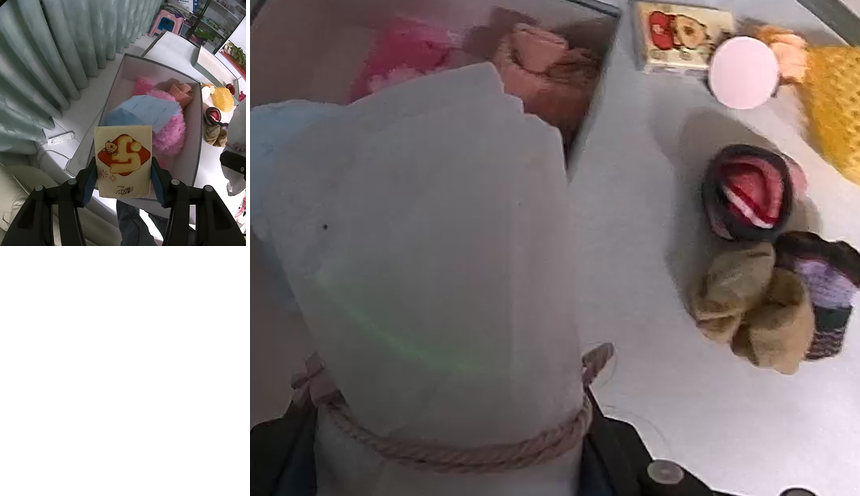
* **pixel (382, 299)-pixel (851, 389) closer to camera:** pixel (382, 299)
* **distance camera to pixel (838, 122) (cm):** 28.0
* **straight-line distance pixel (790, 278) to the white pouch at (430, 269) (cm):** 23.6
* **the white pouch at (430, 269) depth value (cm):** 7.9
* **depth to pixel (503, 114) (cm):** 8.3
